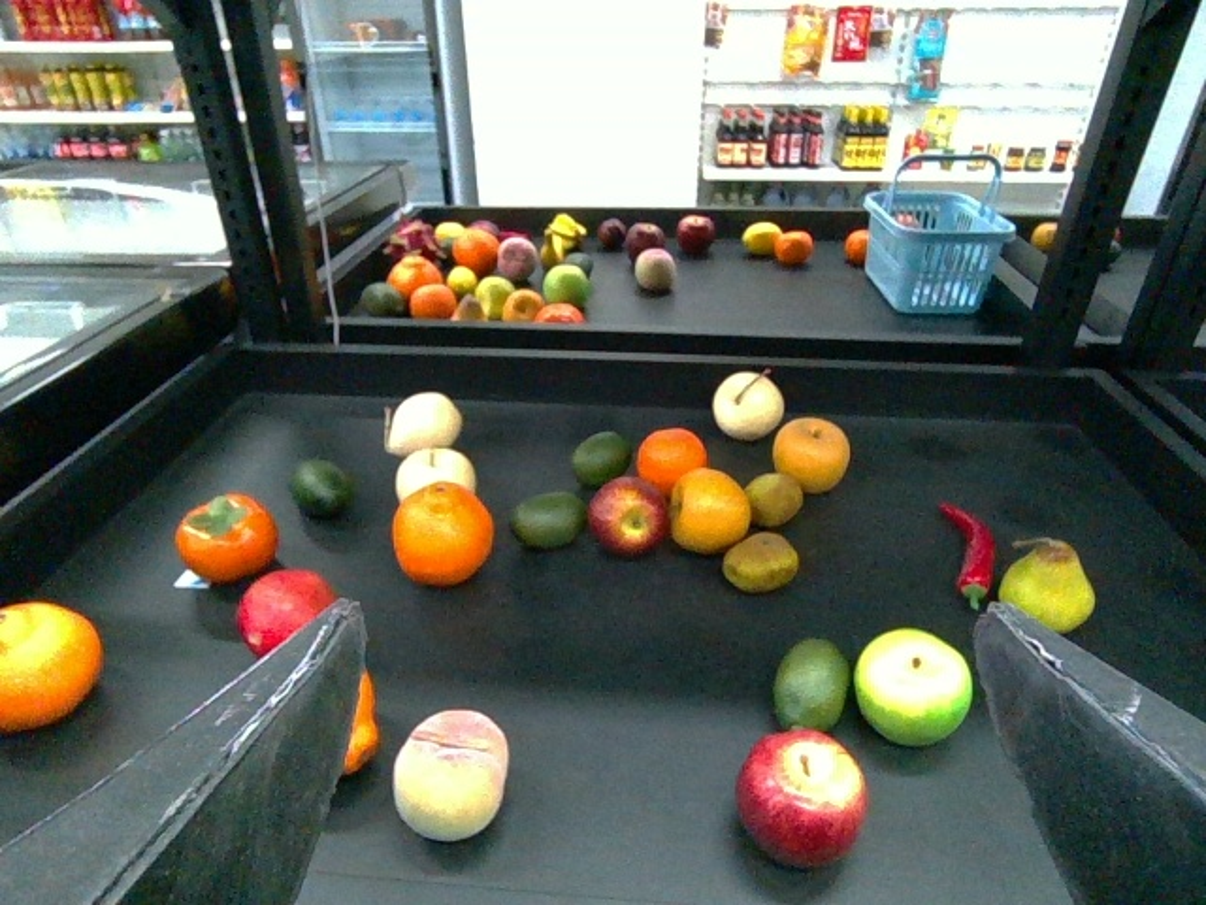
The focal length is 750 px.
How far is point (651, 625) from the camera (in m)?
0.688
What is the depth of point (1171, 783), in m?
0.069
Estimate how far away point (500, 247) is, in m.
1.624
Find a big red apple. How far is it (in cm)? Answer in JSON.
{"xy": [801, 794], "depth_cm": 47.7}
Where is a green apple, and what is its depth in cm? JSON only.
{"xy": [914, 685], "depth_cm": 56.0}
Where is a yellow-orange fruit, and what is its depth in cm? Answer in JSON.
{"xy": [711, 511], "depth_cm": 74.9}
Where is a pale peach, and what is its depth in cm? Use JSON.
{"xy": [449, 773], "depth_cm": 49.0}
